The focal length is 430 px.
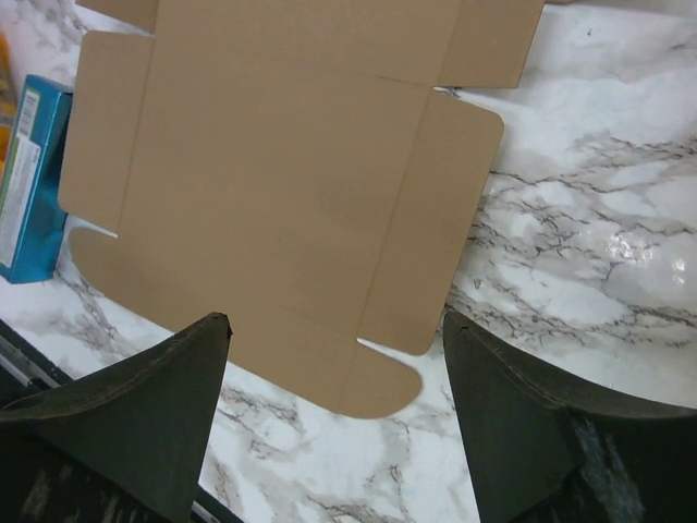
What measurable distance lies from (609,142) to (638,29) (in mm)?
63

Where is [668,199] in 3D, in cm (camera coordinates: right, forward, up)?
(17.9, 23.9, 3.6)

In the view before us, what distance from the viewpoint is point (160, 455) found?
0.10m

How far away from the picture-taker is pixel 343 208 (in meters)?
0.31

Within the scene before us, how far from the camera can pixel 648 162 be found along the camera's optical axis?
9.50 inches

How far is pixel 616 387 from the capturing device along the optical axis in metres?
0.25

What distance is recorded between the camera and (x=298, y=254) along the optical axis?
0.33 meters

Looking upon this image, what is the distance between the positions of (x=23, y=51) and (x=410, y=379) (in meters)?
0.50

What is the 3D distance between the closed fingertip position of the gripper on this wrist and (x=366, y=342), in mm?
168

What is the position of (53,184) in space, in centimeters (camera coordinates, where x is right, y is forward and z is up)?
(-27.6, 39.2, 7.3)

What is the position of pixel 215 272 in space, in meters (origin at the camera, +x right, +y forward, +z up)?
(-0.114, 0.358, -0.008)

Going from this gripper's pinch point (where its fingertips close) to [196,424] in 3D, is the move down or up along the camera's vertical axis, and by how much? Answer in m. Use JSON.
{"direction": "down", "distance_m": 0.024}

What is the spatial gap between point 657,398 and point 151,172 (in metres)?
0.41

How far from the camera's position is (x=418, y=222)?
0.29m

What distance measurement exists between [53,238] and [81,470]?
1.416ft

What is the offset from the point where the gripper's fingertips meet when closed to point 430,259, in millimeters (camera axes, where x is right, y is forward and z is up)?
(60, 141, 22)

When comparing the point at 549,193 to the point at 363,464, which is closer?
the point at 549,193

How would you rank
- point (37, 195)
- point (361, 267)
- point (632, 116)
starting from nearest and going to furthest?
1. point (632, 116)
2. point (361, 267)
3. point (37, 195)

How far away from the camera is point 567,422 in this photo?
0.204 feet

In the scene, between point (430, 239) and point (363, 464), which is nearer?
point (430, 239)

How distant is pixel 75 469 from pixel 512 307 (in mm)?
253

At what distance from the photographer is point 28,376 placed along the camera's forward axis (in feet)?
1.52

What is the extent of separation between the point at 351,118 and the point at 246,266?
14.2cm

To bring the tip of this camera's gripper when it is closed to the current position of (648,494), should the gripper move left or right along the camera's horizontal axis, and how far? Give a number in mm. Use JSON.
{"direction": "right", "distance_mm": 42}

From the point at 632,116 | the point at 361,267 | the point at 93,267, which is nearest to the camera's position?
the point at 632,116

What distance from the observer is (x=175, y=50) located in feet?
1.18

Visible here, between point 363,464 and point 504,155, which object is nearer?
point 504,155
